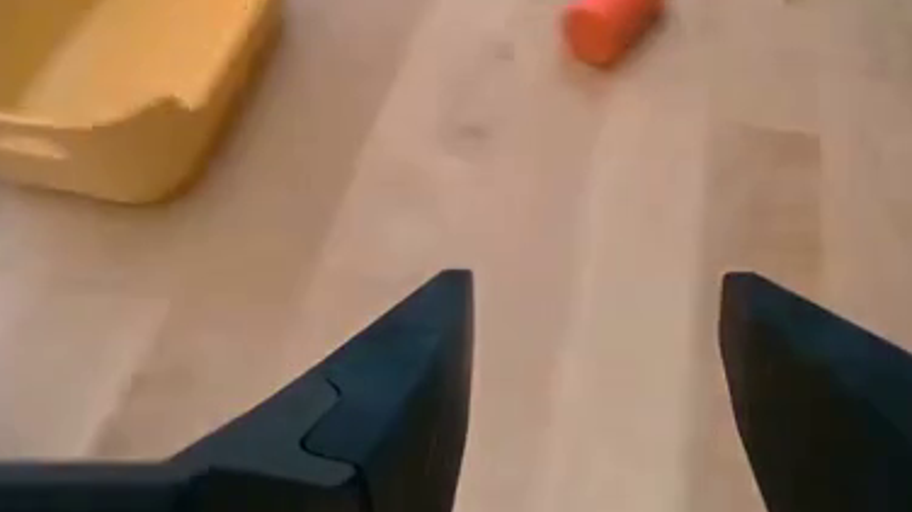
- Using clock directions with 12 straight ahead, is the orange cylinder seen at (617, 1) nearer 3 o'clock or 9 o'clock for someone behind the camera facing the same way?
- 3 o'clock
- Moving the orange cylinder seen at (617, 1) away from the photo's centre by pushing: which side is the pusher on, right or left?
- left
